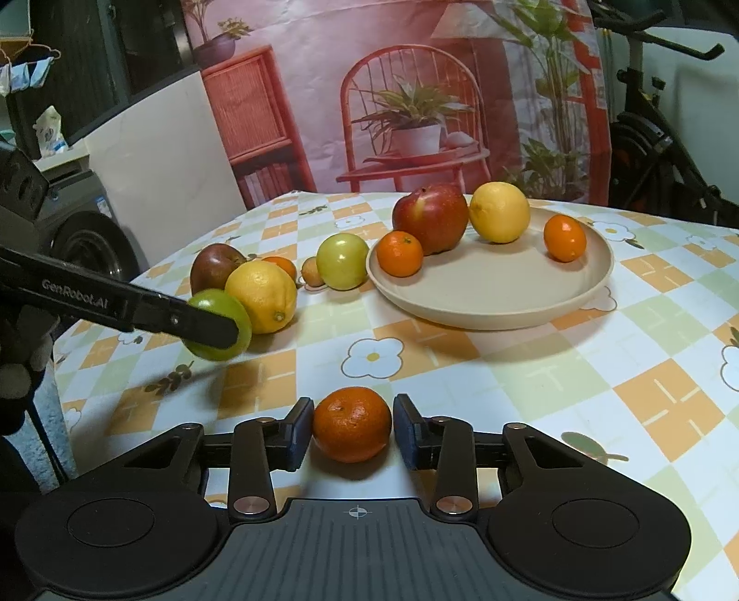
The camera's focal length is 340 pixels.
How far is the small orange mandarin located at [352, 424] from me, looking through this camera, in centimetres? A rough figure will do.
roughly 12 cm
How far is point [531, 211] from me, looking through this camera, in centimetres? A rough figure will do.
roughly 29 cm
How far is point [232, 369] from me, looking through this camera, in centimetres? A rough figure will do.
roughly 24 cm
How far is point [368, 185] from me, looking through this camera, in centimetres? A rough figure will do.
roughly 92 cm
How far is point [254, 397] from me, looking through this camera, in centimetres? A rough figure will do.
roughly 21 cm
